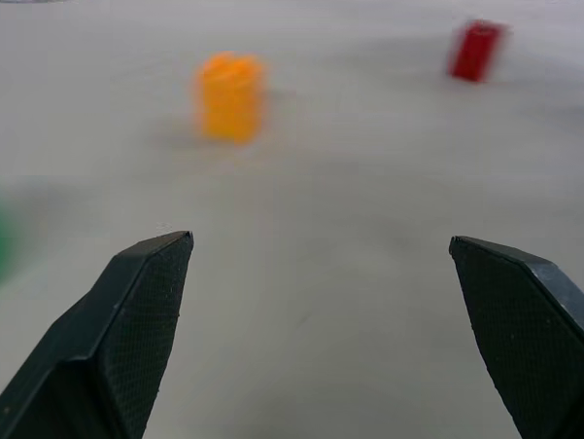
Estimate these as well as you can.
What is the distance between point (514, 413) and point (550, 305), measured point to point, in millimeters? Number only. 24
Checking: how far is point (96, 286) from my camera right now, in millimeters? Number only. 68
Determine whether point (122, 375) is positioned at a distance of less than 100 millimeters from the camera. Write 1 for yes and 0 for no. 1
What is the range offset of point (477, 57) behind point (514, 413), in millimeters? Number only. 240
At what distance from the camera does point (550, 305) appear, in millimeters? Number only. 64
Quick one: depth of point (517, 420), in millimeters? Number only. 71
What depth does the camera see point (523, 319) at, in millimeters? Number only. 70
